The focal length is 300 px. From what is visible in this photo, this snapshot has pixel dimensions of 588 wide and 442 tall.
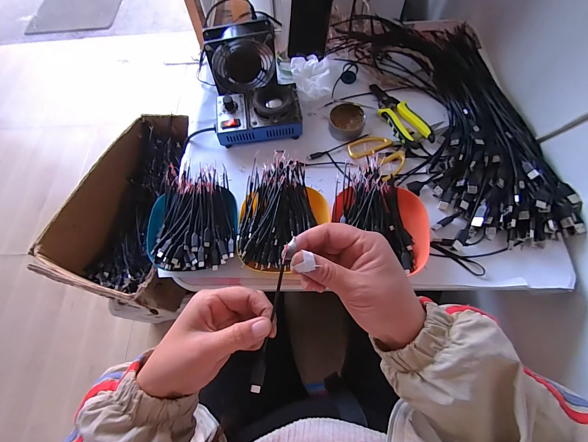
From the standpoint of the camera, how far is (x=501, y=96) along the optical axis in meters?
0.543

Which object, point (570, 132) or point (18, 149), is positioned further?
point (18, 149)

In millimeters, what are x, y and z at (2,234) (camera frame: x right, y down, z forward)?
(-1028, 47, 1020)

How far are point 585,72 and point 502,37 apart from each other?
21.6 centimetres

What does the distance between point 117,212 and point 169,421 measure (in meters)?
0.651

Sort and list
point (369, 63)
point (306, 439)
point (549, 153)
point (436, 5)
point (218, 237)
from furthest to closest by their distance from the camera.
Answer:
1. point (436, 5)
2. point (369, 63)
3. point (549, 153)
4. point (218, 237)
5. point (306, 439)

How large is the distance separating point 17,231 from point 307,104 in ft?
3.762

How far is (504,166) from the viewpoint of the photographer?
47.8 centimetres

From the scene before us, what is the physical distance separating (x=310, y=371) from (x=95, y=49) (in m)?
1.668

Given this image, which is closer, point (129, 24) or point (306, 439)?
point (306, 439)

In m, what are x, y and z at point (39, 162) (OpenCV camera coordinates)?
(-1.016, -0.230, 1.159)

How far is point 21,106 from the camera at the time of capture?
1266 mm

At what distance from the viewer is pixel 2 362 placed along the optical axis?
2.815ft

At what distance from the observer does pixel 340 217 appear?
450 mm

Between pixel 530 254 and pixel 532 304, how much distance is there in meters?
0.157

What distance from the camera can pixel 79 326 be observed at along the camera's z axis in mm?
910

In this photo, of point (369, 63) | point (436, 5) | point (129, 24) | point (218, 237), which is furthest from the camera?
point (129, 24)

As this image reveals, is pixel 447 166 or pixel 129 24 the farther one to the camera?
pixel 129 24

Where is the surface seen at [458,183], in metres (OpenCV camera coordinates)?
(0.255, -0.058, 0.480)

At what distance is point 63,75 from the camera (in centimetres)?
132.7

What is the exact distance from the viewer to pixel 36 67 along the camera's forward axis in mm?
1368

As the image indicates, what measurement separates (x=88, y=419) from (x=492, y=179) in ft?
1.869

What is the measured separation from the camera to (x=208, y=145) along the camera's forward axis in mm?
547
